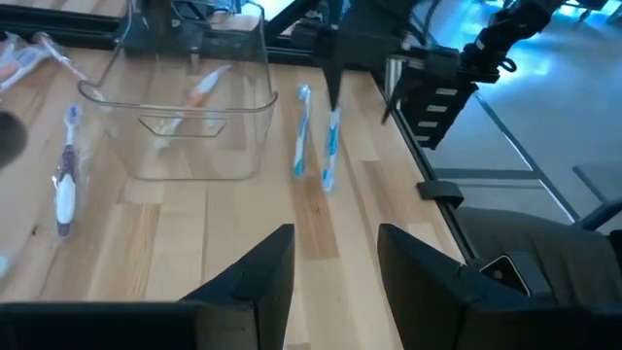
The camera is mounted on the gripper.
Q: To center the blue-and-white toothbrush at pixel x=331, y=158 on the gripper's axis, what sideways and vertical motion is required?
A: Move 0.5 in right and 2.3 in down.
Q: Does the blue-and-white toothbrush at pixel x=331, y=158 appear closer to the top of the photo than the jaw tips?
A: Yes.
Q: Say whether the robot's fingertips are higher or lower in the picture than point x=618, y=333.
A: The robot's fingertips are higher in the picture.
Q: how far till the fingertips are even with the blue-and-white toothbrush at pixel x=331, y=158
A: Around 11.4 in forward.
